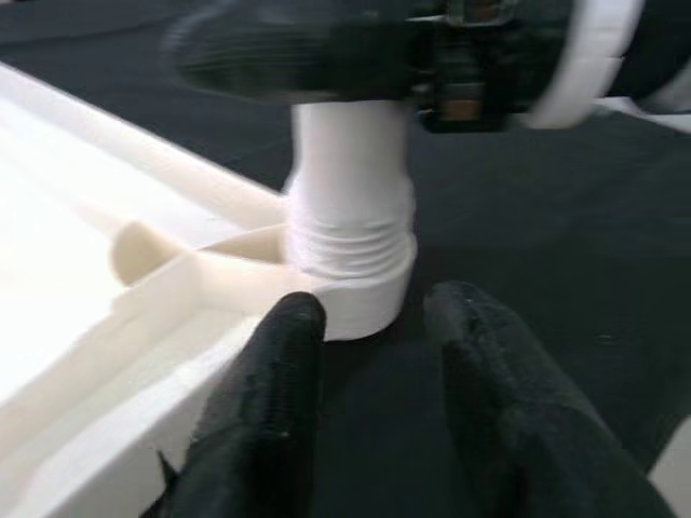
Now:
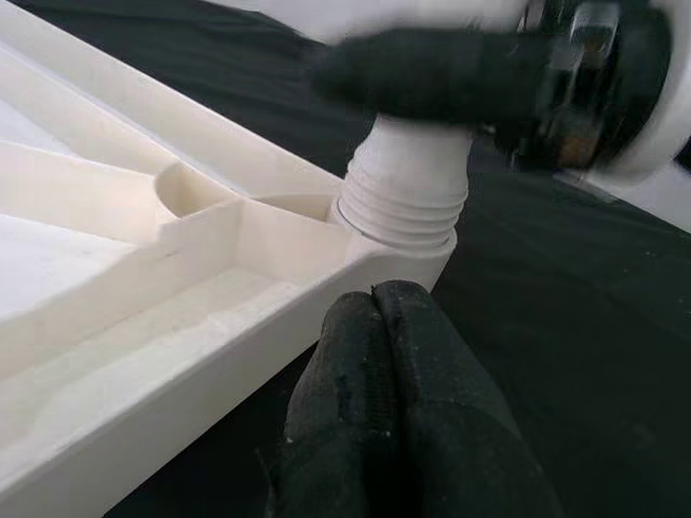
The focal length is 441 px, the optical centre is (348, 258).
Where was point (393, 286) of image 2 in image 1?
on the gripper
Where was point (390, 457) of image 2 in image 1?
on the gripper
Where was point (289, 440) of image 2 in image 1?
on the gripper
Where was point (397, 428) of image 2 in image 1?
on the gripper
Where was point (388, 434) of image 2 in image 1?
on the gripper
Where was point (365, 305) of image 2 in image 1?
on the gripper
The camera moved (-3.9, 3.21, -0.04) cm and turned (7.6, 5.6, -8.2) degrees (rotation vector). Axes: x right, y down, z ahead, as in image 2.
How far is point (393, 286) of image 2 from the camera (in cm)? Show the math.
Match in image 1: it moves with the camera, so can't triangulate
Depth by eye ~ 8.9 cm
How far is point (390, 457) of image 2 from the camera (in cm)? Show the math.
Match in image 1: it moves with the camera, so can't triangulate
Depth by eye ~ 5.7 cm
